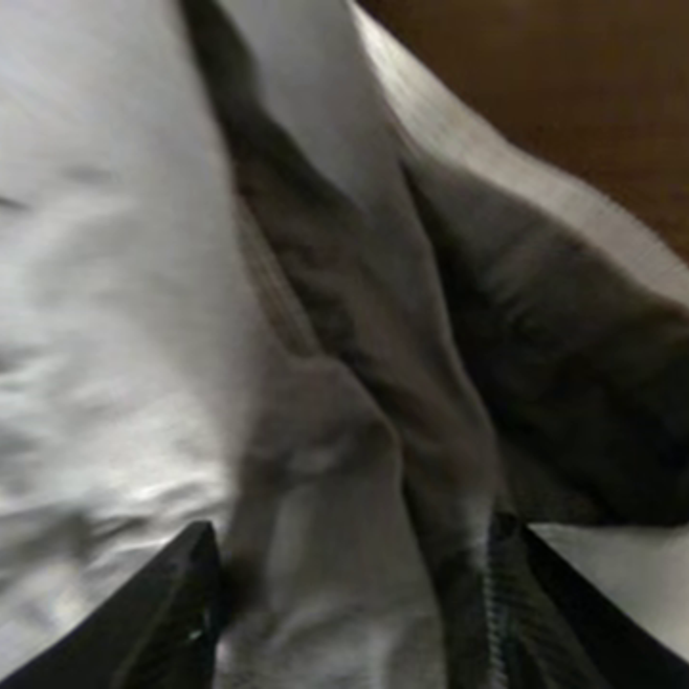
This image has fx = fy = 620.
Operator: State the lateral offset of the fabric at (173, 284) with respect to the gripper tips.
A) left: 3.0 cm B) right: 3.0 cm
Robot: A)
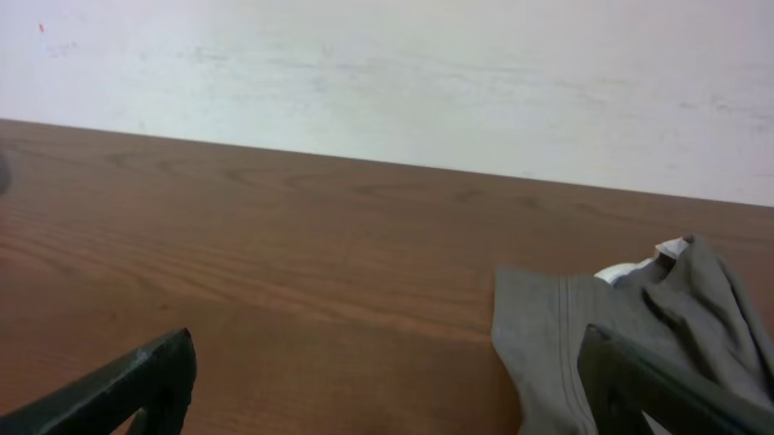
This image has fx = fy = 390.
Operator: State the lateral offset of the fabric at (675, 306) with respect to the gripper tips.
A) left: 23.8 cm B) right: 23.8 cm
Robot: B)
